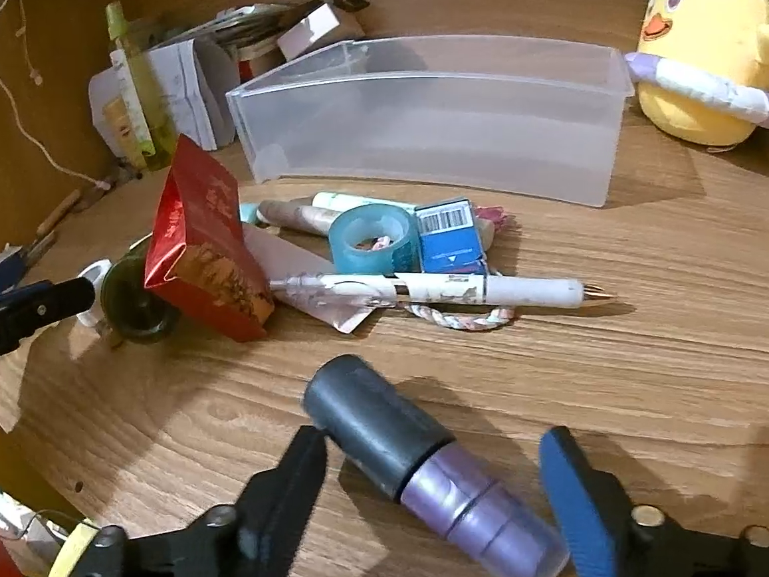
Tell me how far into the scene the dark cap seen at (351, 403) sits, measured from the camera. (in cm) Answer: around 11.2 cm
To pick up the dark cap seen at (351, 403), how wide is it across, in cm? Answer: around 2.3 cm
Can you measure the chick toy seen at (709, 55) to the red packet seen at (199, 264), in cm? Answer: around 34.3 cm
